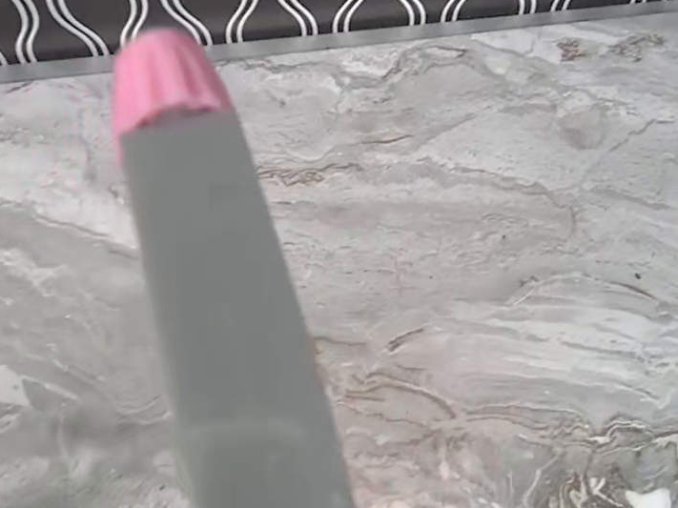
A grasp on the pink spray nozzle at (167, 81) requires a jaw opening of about 0.6 inches.
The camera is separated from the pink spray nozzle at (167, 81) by 3.4 inches.
